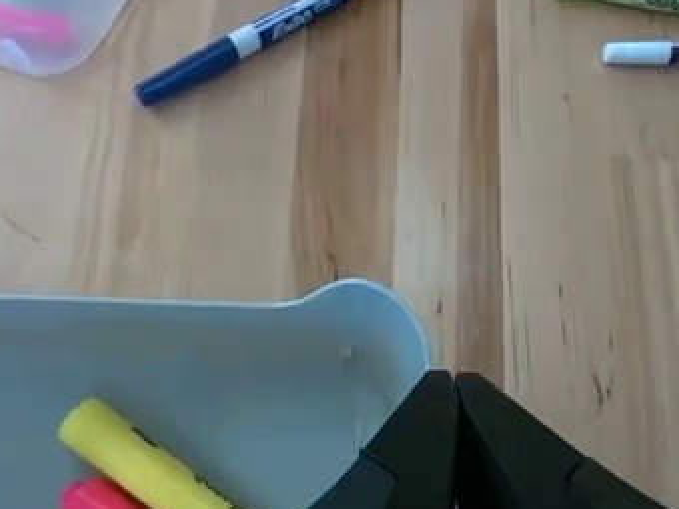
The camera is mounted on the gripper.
So how far away from us is the yellow marker near (152,472) in this picture (cm)? Number only. 21.9
How much distance separates the camera from the grey bin near (160,310) (cm)? Number only. 21.3
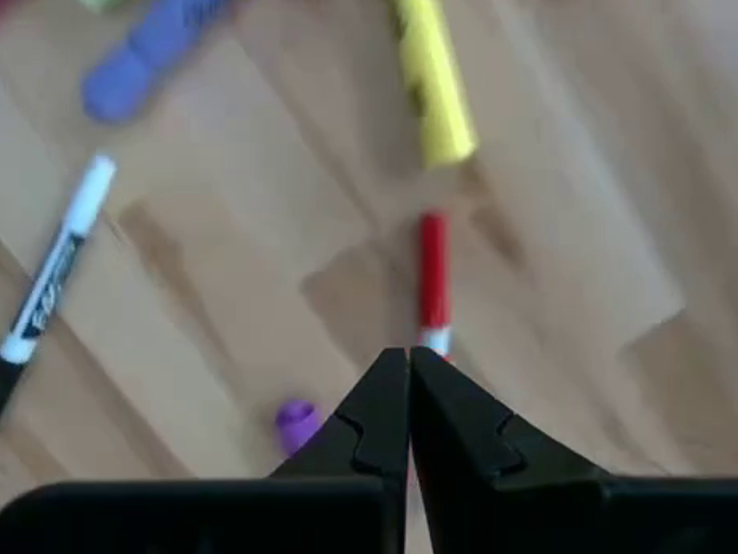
So how far away from us is the white-and-black marker near (40,302) in this picture (cm)? Number only. 20.4
How much distance separates the camera from the red marker near (432,275) (cm)? Number only. 21.1
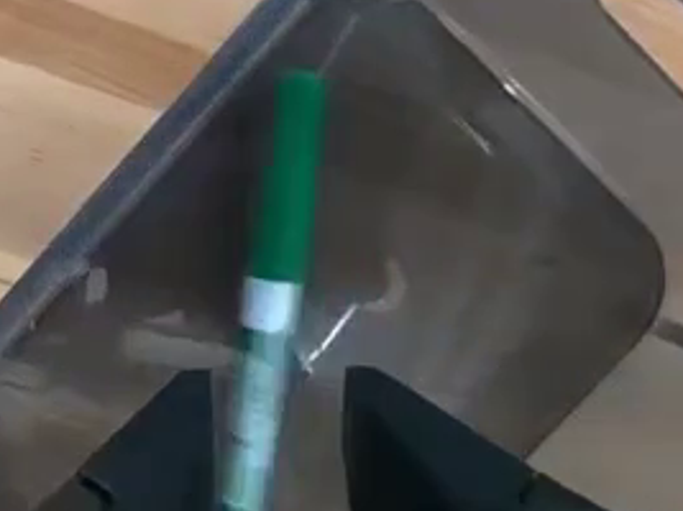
So how far away from us is point (234,205) in this picture (cm)? Number only. 19.6
How much distance separates the camera from the green-and-white marker near (259,351) (cm)? Number only. 19.1
